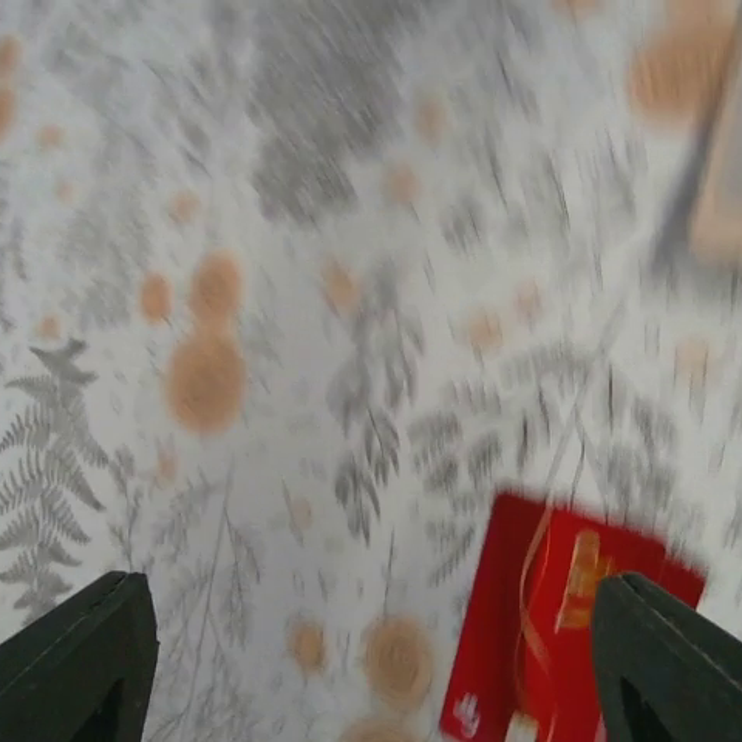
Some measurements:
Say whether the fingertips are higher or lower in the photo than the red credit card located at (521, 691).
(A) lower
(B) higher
(B)

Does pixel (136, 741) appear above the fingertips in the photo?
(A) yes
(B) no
(B)

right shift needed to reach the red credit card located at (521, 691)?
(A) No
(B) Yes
(B)

